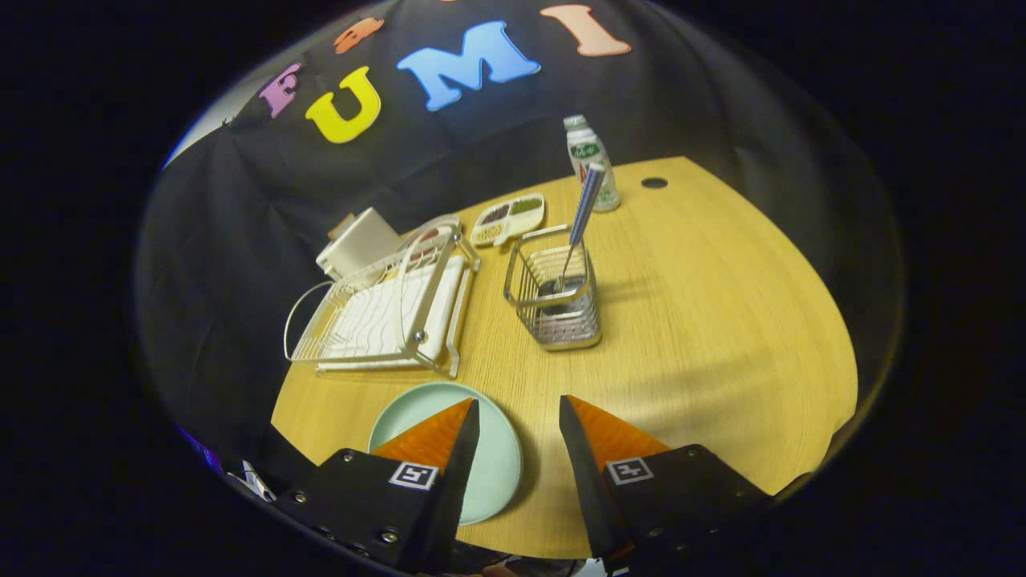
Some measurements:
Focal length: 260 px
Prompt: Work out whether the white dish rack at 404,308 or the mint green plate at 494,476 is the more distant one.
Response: I'd go with the white dish rack.

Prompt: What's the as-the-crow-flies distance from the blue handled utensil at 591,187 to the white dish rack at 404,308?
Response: It's about 38 cm.

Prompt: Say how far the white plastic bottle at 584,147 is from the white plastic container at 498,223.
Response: Best guess: 25 cm.

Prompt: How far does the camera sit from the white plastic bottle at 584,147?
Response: Looks like 32 cm.

